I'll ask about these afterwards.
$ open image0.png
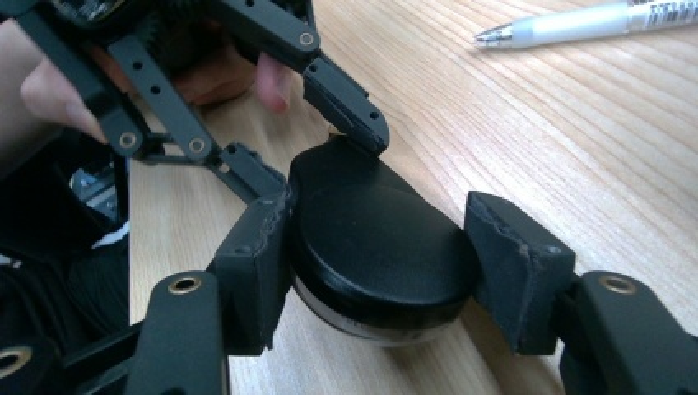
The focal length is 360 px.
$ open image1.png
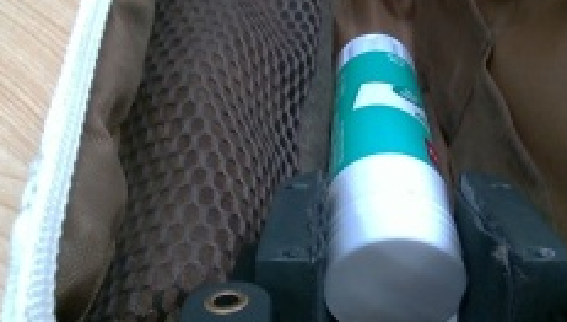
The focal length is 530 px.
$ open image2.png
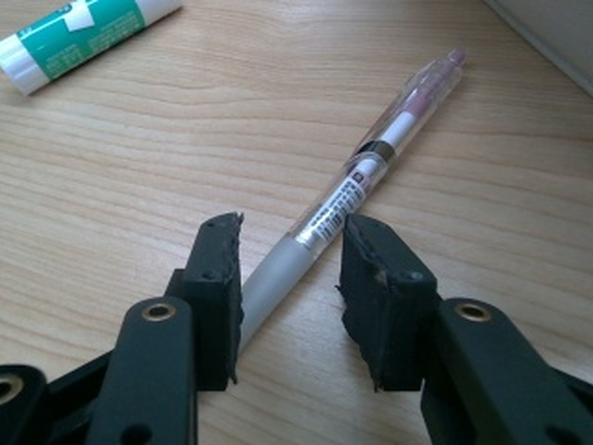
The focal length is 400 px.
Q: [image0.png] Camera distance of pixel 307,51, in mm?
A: Approx. 128 mm.
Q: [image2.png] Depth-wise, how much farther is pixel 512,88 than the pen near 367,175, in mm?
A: Approx. 22 mm.
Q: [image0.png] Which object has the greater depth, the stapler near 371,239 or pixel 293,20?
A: Pixel 293,20.
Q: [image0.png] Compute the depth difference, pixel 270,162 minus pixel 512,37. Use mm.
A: Approx. 25 mm.
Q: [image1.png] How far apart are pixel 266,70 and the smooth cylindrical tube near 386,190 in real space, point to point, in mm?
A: Approx. 50 mm.
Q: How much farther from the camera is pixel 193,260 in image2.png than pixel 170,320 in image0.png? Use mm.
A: 20 mm.
